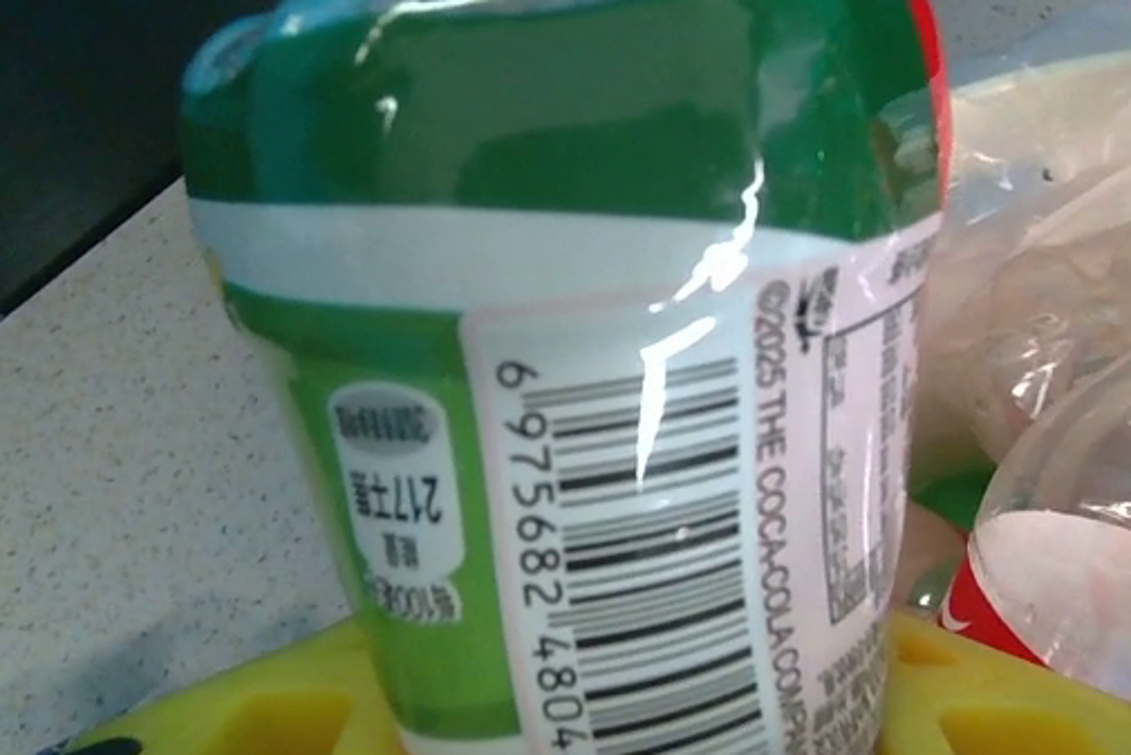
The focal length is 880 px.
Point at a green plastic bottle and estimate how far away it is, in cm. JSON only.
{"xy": [565, 247], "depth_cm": 5.0}
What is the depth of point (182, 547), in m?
0.423
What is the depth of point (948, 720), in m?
0.068
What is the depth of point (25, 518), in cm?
43.3
